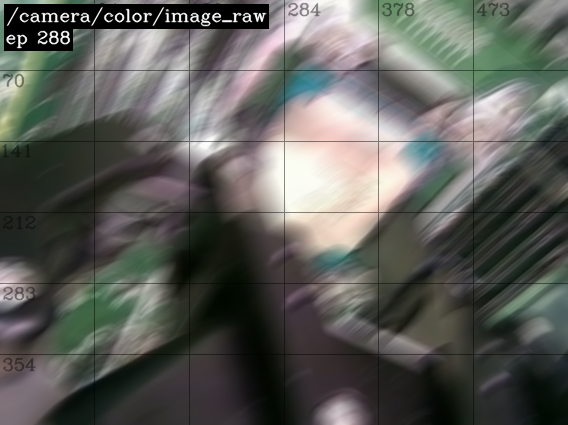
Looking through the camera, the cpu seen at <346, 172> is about 146 mm away.
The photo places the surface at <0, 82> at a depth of 144 mm.
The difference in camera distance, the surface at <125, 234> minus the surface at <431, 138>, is -35 mm.
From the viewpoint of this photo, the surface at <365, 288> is 177 mm away.
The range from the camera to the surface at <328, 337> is 76 mm.
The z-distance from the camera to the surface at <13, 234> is 71 mm.
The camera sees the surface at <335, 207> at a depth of 152 mm.
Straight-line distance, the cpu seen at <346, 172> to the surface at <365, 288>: 51 mm.
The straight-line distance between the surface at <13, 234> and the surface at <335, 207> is 97 mm.
